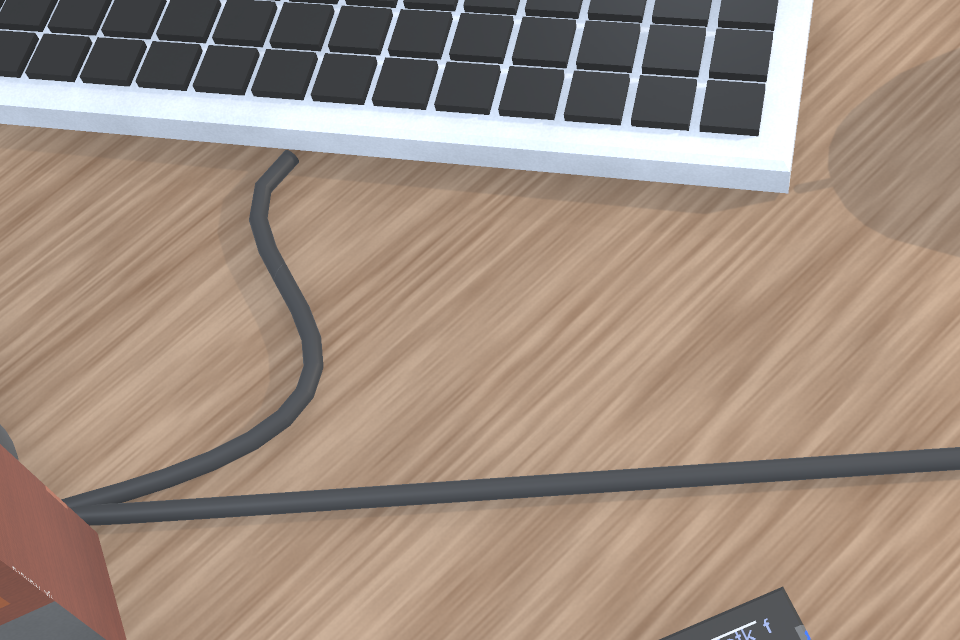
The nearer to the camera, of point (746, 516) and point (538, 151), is point (746, 516).
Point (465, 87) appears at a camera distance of 15.1 inches.
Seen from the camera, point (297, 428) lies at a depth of 14.0 inches.
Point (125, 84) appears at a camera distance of 16.0 inches.
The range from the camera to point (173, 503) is 13.5 inches.
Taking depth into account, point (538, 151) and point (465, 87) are 1.2 inches apart.
